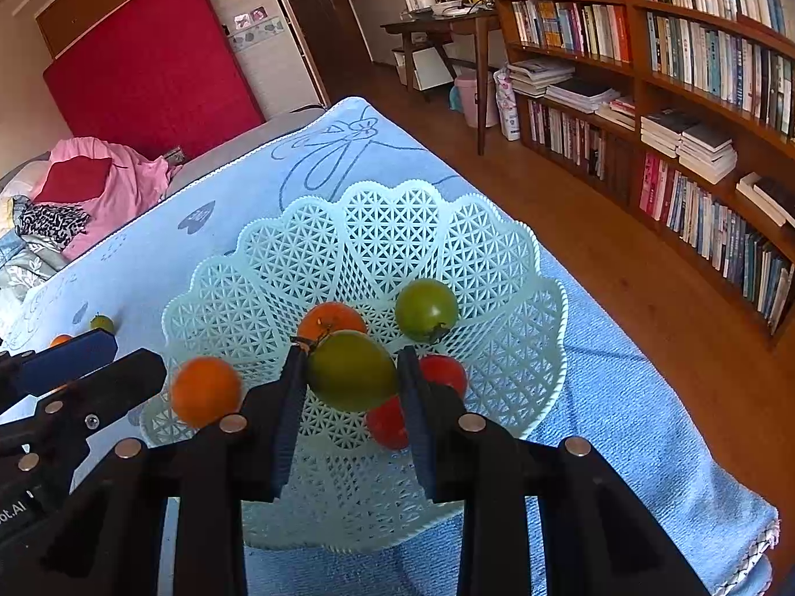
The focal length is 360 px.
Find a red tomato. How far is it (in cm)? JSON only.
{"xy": [444, 370], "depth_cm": 15.6}
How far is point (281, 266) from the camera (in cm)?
24.6
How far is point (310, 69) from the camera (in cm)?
308.5
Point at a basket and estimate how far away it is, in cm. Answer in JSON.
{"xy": [351, 495], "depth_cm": 13.0}
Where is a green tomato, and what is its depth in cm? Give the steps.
Pixel: (425, 308)
Opposite edges: (403, 333), (448, 288)
Size in pixels = sqrt((448 - 403)^2 + (333 - 288)^2) = 64 px
Actual size ≈ 3.5 cm
Distance from the camera = focal length * actual size / size in pixels = 360 * 3.5 / 64 = 19.7 cm
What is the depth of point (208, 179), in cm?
56.0
